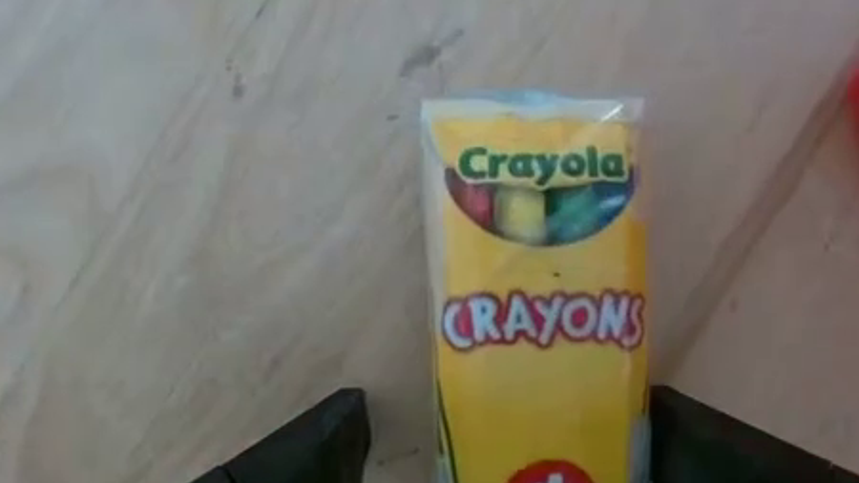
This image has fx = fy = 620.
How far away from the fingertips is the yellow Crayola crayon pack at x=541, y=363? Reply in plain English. Straight-line range from the fingertips to the yellow Crayola crayon pack at x=541, y=363: 2.7 cm.
